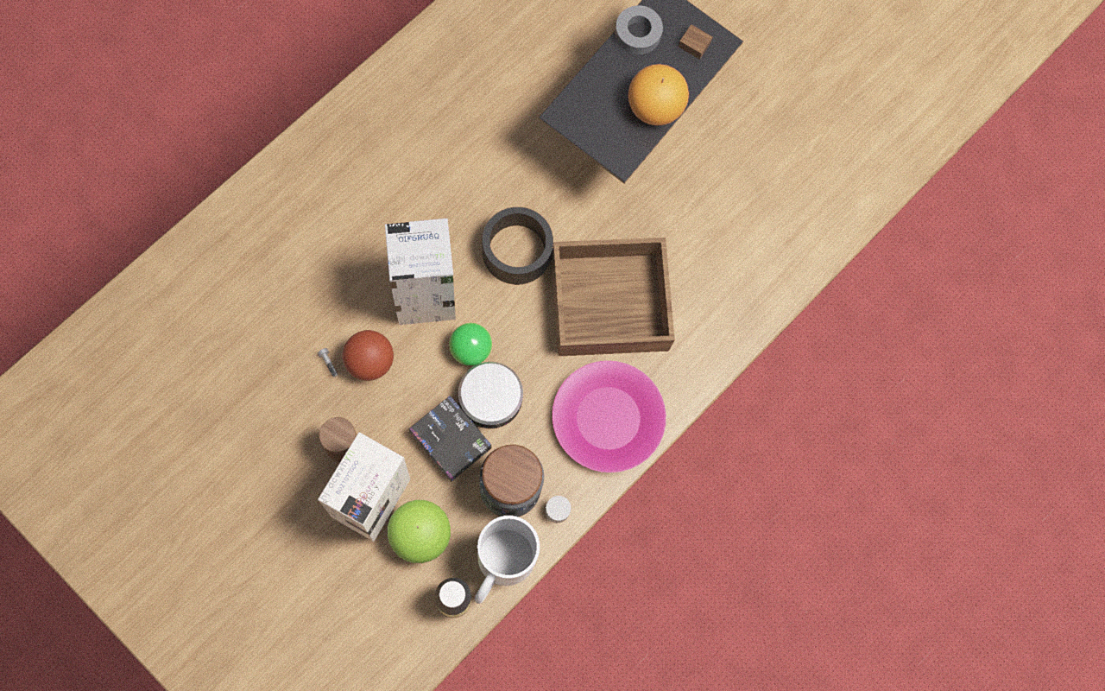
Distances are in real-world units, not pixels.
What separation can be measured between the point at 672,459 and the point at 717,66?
1097mm

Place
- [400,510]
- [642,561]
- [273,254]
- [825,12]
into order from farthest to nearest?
1. [642,561]
2. [825,12]
3. [273,254]
4. [400,510]

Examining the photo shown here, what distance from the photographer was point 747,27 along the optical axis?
6.274ft

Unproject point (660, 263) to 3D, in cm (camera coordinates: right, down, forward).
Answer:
(14.6, -11.0, 177.0)

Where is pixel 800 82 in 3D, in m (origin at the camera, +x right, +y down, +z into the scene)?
(0.358, -0.379, 1.894)

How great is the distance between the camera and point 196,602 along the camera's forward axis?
1.656m

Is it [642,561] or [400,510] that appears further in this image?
[642,561]

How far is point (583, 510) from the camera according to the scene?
67.47 inches

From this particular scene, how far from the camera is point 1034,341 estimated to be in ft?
9.070

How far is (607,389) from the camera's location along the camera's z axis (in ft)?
5.755

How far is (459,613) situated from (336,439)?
0.873 feet

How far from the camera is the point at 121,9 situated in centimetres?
285.0

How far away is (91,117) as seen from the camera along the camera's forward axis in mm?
2780

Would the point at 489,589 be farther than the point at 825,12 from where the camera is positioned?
No

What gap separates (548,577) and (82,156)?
1311 millimetres

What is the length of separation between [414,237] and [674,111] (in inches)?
14.48

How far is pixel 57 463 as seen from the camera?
169.2 cm
